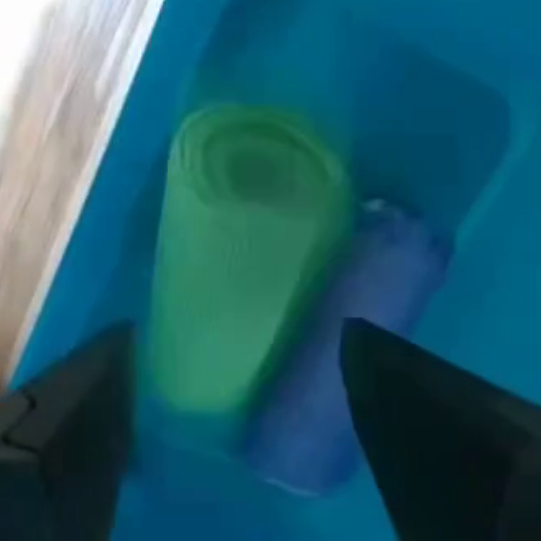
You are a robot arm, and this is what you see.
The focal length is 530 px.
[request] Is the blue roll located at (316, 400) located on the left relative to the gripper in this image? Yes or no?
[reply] No
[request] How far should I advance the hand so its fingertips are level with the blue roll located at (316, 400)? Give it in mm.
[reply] 51
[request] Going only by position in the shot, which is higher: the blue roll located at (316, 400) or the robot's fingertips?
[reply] The robot's fingertips
